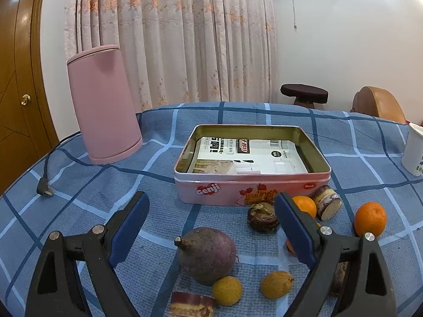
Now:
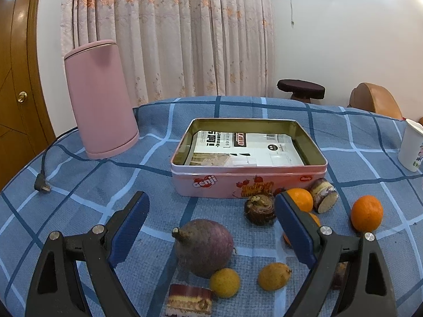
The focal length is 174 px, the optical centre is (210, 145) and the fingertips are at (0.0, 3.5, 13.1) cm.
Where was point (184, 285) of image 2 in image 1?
[186, 293]
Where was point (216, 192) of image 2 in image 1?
[220, 199]
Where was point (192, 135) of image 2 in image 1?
[196, 141]
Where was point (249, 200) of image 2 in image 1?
[253, 208]
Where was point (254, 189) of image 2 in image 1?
[257, 197]
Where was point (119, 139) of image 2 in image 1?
[122, 144]
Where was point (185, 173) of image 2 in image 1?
[189, 181]
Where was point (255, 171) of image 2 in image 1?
[258, 179]
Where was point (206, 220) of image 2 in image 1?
[209, 229]
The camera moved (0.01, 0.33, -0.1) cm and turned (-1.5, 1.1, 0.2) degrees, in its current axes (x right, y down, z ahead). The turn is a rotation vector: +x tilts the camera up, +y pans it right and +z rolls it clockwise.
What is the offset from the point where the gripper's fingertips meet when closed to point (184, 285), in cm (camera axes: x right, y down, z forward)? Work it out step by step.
In image 1: (186, 293)
Lens distortion: too large to triangulate
Depth by eye ≈ 9.4 cm
Right of the camera ≈ -1.9 cm
Down from the camera ≈ 10.1 cm
Offset = (right, down, depth) − fingertips = (-1.9, 10.1, 9.4) − (0.0, 3.5, 13.1) = (-1.9, 6.6, -3.7) cm
Would closing now pinch that exact spot? no
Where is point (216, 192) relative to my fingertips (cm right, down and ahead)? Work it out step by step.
In image 1: (220, 199)
Lens distortion: small
Without the rotation = (220, 199) rotated by (1.5, -1.1, -0.2) degrees = (217, 194)
Shift in y = 194 − 192 = 2 px, too small to triangulate
Depth by eye ≈ 20.8 cm
Right of the camera = (x − centre x) × depth / focal length = (216 − 210) × 20.8 / 174 = 0.7 cm
Down from the camera = (y − centre y) × depth / focal length = (192 − 145) × 20.8 / 174 = 5.6 cm
Offset = (right, down, depth) − fingertips = (0.7, 5.6, 20.8) − (0.0, 3.5, 13.1) = (0.7, 2.1, 7.7) cm
Would closing now pinch that exact spot? no
